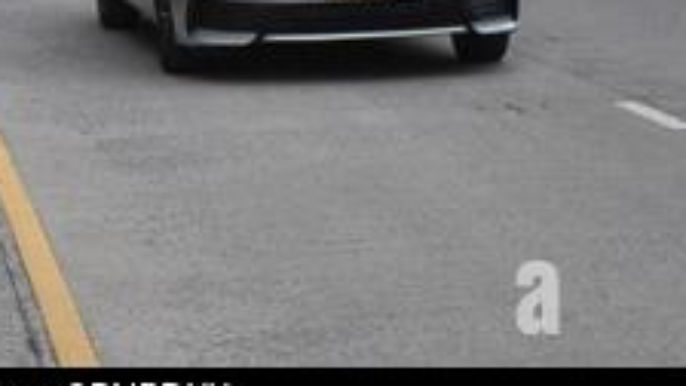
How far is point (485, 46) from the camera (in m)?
13.109
